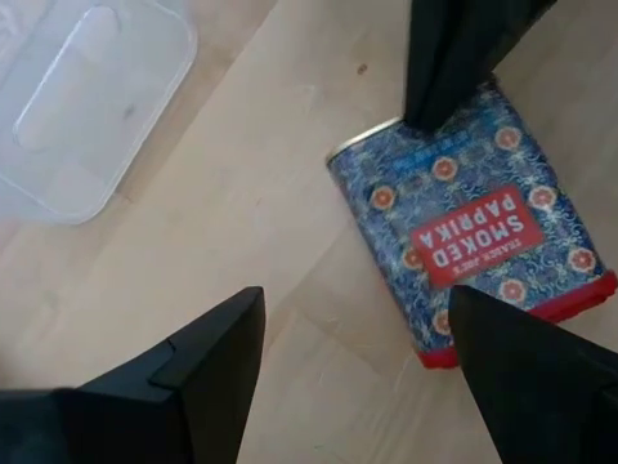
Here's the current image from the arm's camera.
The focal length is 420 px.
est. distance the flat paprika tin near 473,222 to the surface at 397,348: 6.7 centimeters
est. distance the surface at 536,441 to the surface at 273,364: 12.5 centimeters
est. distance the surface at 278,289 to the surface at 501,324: 11.5 centimeters
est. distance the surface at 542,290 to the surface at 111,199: 18.7 centimeters
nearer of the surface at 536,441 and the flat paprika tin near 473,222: The surface at 536,441
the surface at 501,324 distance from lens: 8.0 centimeters
